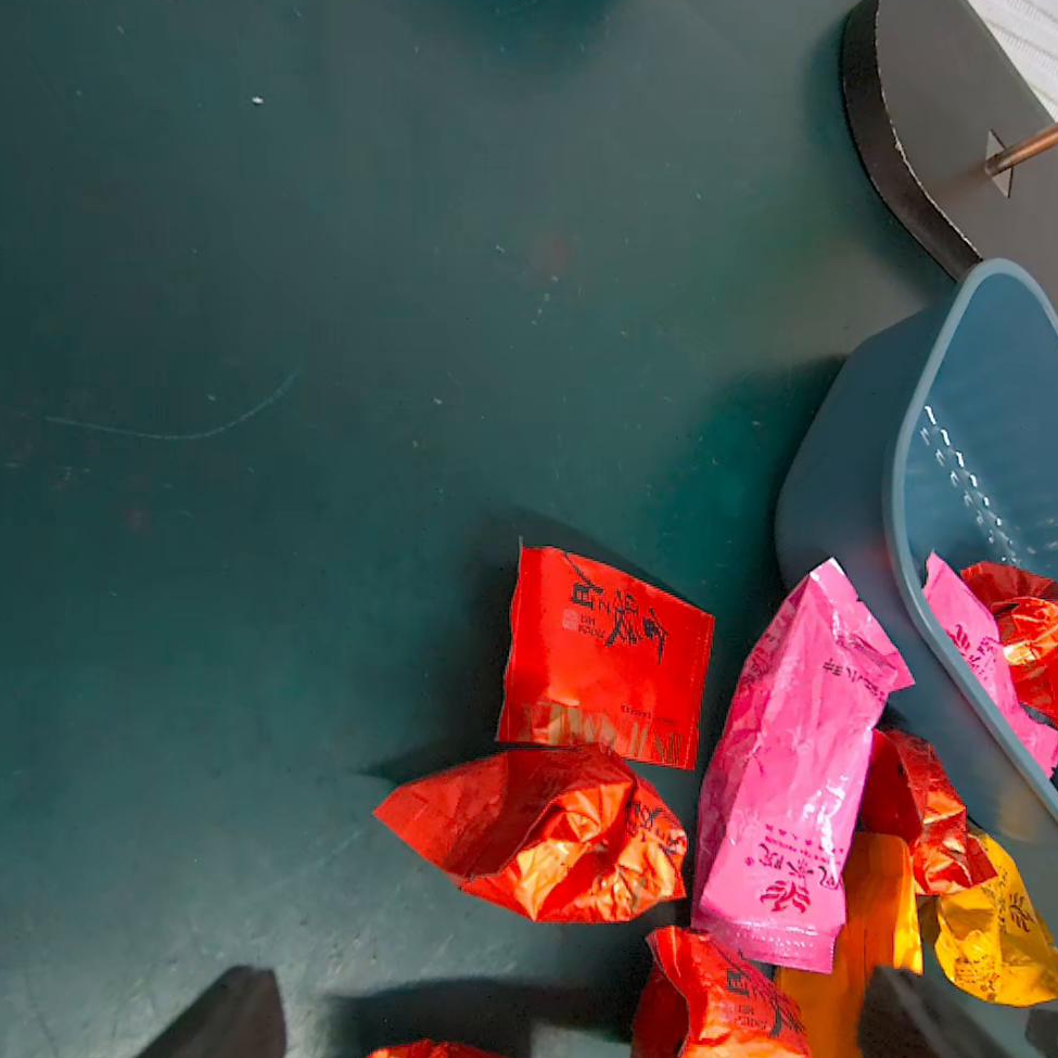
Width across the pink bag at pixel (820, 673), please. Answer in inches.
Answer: 2 inches
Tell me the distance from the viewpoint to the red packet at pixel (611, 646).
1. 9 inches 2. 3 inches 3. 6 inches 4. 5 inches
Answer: 1. 9 inches
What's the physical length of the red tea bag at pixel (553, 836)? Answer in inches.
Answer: 3 inches
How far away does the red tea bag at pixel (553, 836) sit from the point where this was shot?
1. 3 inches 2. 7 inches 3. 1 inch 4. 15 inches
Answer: 2. 7 inches
